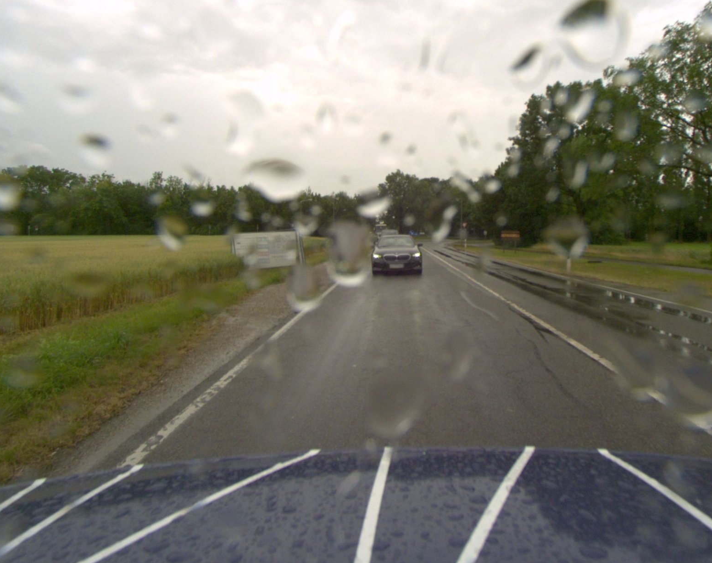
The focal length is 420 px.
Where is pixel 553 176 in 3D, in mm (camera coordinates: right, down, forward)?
(16612, -8804, 33072)

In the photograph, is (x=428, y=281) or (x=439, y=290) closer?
(x=439, y=290)

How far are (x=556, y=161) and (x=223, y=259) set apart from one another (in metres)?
25.4

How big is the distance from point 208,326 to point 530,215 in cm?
4263

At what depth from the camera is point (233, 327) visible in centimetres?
810

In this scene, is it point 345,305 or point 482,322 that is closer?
point 482,322

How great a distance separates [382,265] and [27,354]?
1011cm

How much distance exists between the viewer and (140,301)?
39.3ft

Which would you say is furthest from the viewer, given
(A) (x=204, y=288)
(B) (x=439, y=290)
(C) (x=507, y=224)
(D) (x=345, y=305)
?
(C) (x=507, y=224)

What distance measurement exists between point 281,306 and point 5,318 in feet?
16.6

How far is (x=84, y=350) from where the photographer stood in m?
6.51

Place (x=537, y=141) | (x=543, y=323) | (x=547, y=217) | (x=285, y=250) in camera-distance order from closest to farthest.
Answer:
(x=543, y=323) → (x=285, y=250) → (x=537, y=141) → (x=547, y=217)

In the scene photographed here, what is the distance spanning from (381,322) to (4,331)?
22.3 feet

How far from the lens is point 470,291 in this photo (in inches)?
435

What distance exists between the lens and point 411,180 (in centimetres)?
7205

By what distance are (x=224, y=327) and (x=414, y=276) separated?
8592 millimetres

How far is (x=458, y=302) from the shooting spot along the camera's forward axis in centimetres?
960

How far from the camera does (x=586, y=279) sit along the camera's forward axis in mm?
13994

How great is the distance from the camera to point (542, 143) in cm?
3160

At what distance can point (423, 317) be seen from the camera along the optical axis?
803 cm

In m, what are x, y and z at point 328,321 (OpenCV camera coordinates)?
(-0.49, 0.73, 8.20)

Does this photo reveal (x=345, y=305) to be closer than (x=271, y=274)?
Yes

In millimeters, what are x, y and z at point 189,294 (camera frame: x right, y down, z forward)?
(-5240, 358, 13931)
